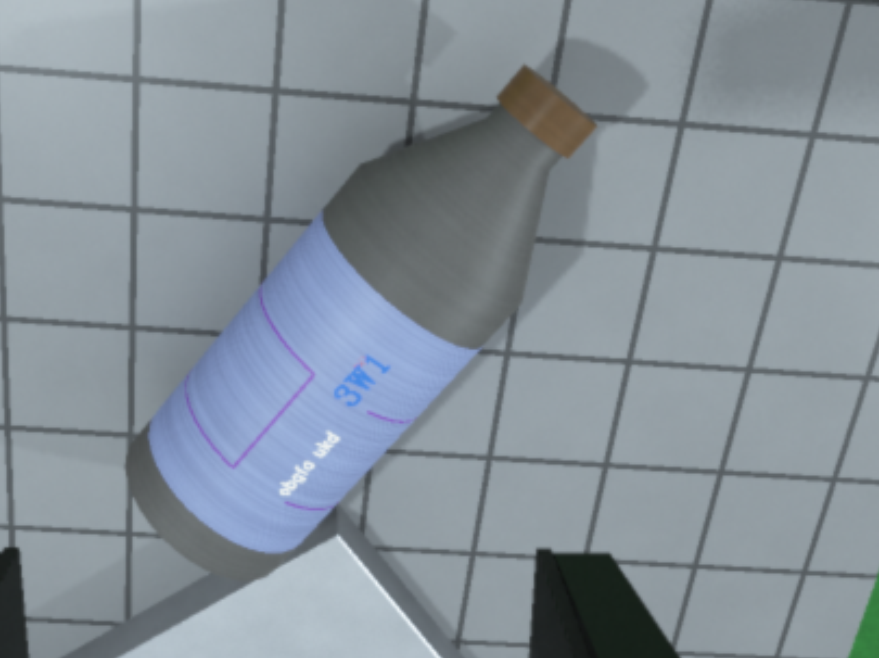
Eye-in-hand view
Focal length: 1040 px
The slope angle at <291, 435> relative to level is 8°.
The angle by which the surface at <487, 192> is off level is 32°.
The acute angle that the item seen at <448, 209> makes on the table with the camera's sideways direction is 50°.
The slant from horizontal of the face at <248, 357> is 56°.
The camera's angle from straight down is 28°.
